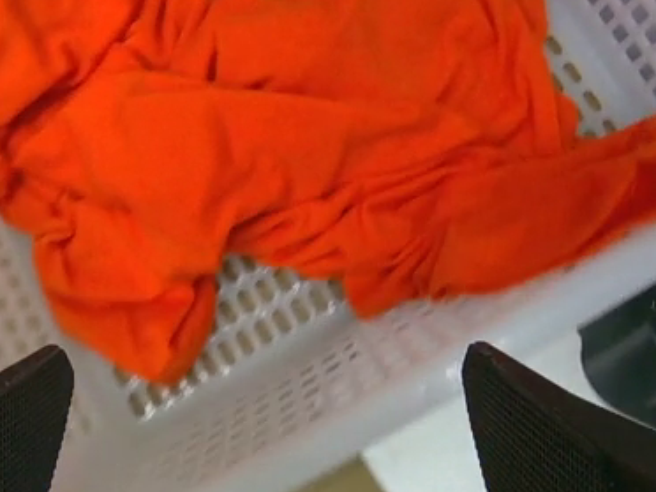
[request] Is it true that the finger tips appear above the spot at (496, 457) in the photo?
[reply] Yep.
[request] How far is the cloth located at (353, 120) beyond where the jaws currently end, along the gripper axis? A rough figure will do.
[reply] Roughly 136 mm.
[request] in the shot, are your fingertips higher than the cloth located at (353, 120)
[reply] Nope.
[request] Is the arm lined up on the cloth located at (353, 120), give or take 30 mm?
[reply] nope
